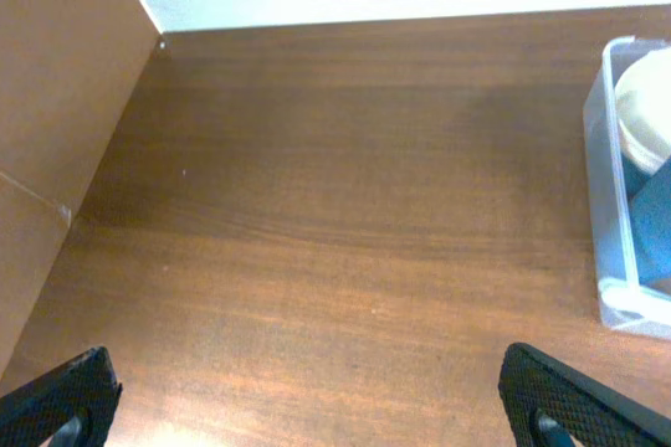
### how far is the hand from the container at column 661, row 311 at the finger tips
The distance from the fingertips to the container is 36.3 cm.

